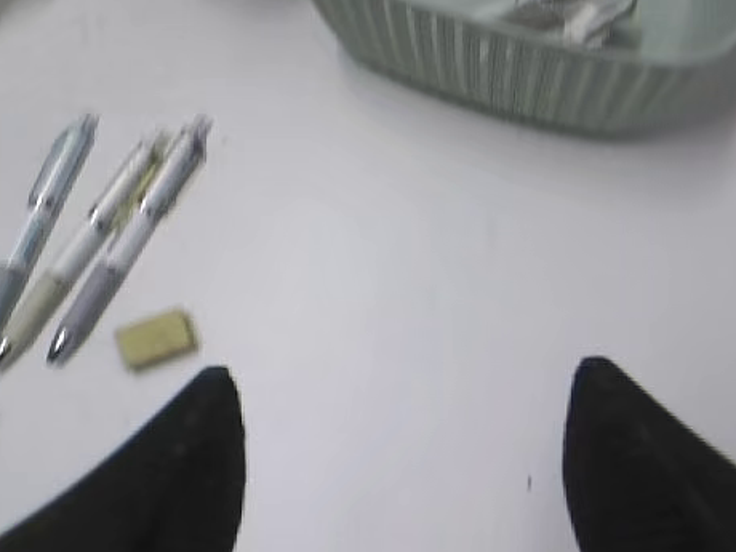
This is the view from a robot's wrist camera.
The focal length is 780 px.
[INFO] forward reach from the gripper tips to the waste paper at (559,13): 301 millimetres
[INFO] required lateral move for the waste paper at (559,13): right
